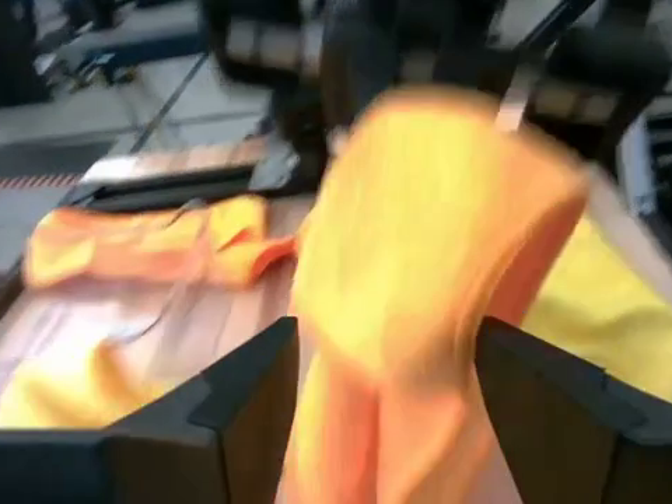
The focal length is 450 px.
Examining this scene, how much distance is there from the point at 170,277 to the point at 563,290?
40.5cm

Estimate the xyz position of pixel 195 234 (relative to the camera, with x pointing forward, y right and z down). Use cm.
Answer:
(54.5, -16.8, -2.1)

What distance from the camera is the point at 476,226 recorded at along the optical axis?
4.05 inches

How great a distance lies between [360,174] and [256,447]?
7.3cm

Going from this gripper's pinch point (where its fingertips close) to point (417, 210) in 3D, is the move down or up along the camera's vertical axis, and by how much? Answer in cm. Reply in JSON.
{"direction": "up", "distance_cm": 3.0}

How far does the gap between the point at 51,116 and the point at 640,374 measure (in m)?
4.138

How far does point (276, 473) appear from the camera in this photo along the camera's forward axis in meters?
0.085

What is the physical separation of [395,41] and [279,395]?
0.484 feet

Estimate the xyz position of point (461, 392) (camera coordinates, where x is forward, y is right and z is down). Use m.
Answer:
(0.108, 0.030, 0.034)

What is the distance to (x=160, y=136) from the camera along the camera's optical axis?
114.99 inches

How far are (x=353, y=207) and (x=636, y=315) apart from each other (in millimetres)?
334

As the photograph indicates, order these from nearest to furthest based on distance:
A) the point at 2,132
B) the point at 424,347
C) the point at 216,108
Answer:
the point at 424,347 → the point at 216,108 → the point at 2,132

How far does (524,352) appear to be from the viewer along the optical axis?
0.272 feet

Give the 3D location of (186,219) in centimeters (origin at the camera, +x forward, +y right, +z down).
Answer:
(57.9, -18.9, -4.2)

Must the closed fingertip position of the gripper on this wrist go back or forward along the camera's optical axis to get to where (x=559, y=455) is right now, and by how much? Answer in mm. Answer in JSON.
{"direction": "back", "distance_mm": 39}

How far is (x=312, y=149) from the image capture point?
1.923 ft

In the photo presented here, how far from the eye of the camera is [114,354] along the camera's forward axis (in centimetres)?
32.2

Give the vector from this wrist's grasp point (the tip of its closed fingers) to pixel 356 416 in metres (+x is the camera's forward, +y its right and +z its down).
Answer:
(0.013, -0.007, 0.024)

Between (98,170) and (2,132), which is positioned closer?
(98,170)

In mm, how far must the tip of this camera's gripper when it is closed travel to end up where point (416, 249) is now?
22

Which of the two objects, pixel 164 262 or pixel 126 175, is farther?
pixel 126 175

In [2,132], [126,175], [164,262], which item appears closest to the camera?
[164,262]

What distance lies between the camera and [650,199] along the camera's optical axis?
48.1 cm

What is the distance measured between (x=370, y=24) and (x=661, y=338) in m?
0.324

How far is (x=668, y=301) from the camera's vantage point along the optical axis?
1.284ft

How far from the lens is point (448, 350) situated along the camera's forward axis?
0.105 m

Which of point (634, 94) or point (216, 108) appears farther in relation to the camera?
point (216, 108)
